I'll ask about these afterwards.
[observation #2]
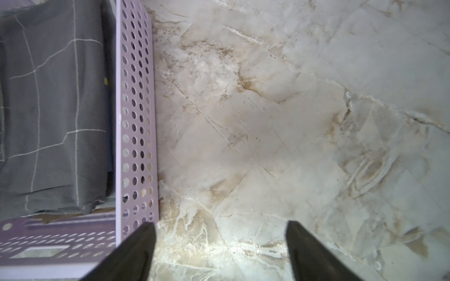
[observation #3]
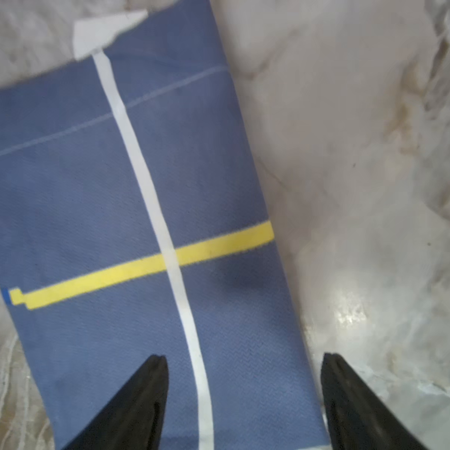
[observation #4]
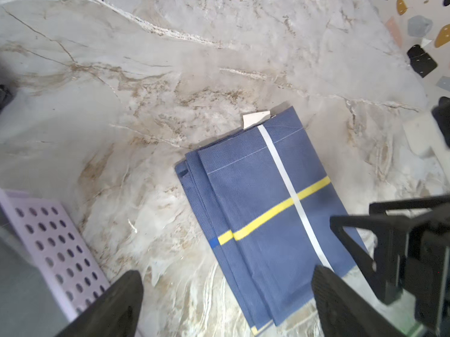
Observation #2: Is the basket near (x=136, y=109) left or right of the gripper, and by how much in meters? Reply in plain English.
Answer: Laterally, the basket near (x=136, y=109) lies away from the gripper tips by 0.105 m left.
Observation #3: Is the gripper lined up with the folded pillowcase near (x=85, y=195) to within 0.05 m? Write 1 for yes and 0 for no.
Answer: 0
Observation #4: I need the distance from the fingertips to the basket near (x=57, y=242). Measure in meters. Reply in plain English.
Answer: Measured at the fingertips, my distance to the basket near (x=57, y=242) is 0.179 m.
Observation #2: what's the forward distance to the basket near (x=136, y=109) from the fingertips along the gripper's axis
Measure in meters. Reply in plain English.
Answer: Only counting the approach direction, the basket near (x=136, y=109) is forward of the fingertip plane by 0.123 m.
